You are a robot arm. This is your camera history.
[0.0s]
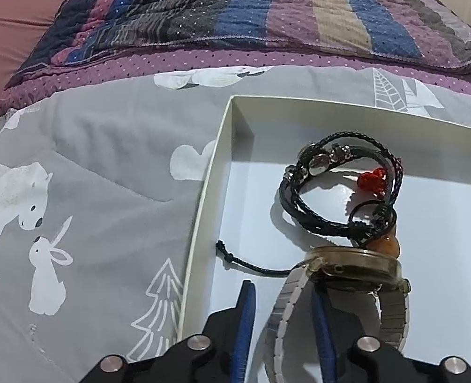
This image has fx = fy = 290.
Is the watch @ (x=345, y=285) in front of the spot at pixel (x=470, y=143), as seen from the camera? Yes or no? Yes
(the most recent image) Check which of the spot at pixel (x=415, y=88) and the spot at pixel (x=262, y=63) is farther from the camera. The spot at pixel (x=262, y=63)
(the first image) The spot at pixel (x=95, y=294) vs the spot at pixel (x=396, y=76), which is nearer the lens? The spot at pixel (x=95, y=294)
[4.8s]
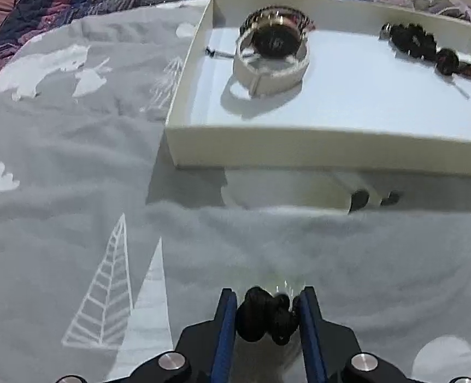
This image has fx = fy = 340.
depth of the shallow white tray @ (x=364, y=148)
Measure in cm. Approx. 18.9 centimetres
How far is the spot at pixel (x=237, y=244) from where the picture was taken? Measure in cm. Approx. 17.7 centimetres
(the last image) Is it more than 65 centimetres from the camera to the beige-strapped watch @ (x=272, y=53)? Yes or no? No
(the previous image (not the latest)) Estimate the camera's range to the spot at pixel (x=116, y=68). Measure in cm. Approx. 84.4 centimetres
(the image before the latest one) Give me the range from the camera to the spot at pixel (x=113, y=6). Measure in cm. Approx. 104.1 centimetres
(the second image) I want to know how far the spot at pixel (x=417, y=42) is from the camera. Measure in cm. Approx. 32.8 centimetres
